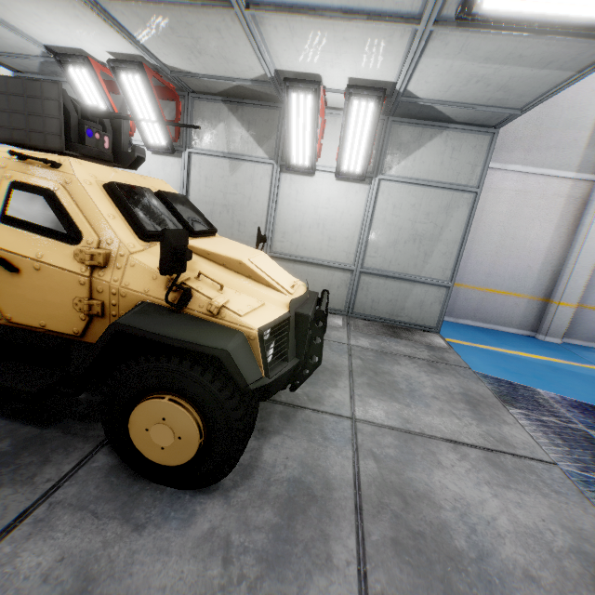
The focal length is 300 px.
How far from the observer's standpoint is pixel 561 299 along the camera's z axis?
7531mm

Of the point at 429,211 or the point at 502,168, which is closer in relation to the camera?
the point at 429,211

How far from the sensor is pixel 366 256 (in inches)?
248

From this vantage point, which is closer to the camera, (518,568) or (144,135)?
(518,568)

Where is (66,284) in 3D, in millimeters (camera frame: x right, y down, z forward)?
(-1606, -94, 2068)

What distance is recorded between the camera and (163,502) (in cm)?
196

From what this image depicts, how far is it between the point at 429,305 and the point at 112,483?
19.9 feet

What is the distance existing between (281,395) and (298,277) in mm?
3658

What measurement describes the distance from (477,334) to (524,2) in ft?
21.4

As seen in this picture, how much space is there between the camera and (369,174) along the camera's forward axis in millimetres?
5871

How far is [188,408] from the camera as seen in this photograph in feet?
6.01

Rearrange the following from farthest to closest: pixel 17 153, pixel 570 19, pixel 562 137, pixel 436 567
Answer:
pixel 562 137 > pixel 570 19 > pixel 17 153 > pixel 436 567

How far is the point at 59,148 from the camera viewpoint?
2.49m

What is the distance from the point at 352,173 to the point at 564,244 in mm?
5949

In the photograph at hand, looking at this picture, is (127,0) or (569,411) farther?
(569,411)

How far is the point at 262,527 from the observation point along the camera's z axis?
6.22 feet

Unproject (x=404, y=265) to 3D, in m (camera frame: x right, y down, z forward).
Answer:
(2.25, -0.67, 6.24)

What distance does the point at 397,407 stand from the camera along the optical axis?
3430mm

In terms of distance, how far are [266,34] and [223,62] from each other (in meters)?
1.24

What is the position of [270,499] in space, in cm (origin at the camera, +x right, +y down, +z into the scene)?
(-19, 142, 209)

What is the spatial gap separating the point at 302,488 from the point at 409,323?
500 cm

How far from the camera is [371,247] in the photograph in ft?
20.5

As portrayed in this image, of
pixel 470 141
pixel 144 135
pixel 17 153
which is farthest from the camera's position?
pixel 144 135
